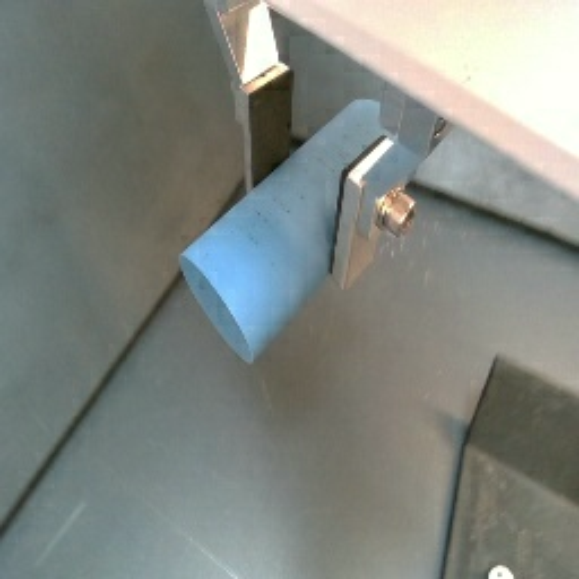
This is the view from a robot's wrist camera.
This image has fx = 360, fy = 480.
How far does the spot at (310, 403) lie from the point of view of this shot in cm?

21.7

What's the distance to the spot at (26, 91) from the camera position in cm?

20.6

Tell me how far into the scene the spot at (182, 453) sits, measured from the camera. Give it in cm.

20.6

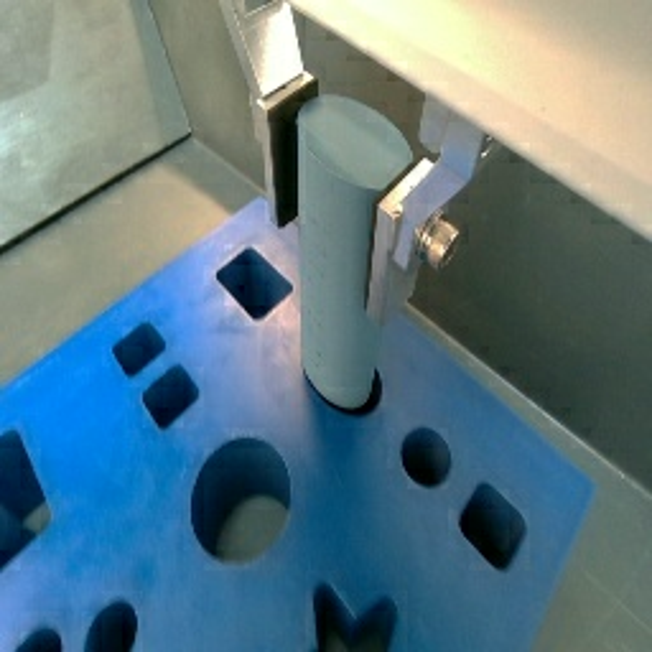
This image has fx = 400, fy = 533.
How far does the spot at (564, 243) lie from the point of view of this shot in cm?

21.4

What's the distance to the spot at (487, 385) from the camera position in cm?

25.5

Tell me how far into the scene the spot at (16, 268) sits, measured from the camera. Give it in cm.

32.1

